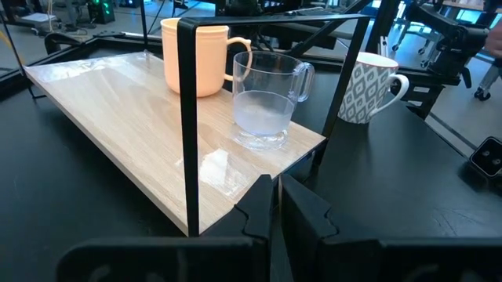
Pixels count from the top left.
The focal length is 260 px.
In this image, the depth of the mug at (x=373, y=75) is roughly thirty-nine centimetres.
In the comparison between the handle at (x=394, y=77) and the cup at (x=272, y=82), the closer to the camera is the cup.
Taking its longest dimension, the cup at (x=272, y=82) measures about eleven centimetres.
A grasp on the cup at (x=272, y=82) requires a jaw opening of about seven centimetres.
